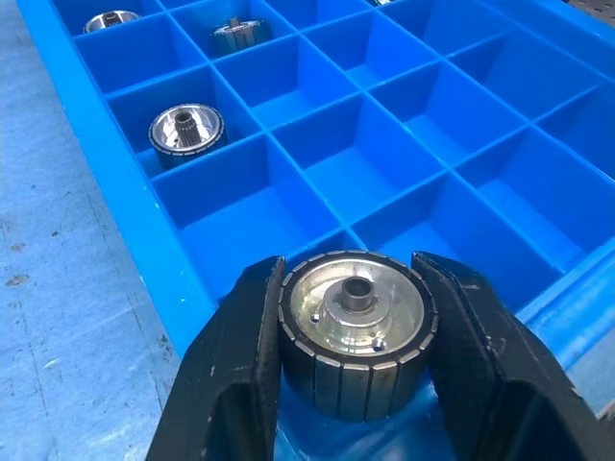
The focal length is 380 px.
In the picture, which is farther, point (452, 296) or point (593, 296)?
point (593, 296)

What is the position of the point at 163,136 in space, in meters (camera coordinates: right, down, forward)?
(-0.066, -0.044, 0.170)

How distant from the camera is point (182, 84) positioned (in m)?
0.179

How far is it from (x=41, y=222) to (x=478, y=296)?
7.64 inches

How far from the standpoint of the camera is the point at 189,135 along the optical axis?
16.9 centimetres

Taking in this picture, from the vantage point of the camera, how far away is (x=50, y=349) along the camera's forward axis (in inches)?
5.76

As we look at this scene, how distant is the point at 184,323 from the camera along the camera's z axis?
0.095 m

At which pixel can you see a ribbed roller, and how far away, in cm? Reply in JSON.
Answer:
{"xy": [355, 331], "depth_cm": 7.5}

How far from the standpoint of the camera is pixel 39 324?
15.2 centimetres

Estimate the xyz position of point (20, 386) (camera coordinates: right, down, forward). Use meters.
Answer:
(-0.109, 0.057, 0.139)

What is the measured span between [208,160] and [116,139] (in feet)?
0.112

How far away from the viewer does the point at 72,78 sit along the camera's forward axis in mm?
150

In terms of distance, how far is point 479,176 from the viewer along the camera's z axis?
0.174m

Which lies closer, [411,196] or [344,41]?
[411,196]

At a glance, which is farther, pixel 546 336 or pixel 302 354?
pixel 546 336

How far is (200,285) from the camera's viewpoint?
0.328 ft

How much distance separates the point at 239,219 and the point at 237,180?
0.018 meters

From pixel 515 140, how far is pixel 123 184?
0.160m
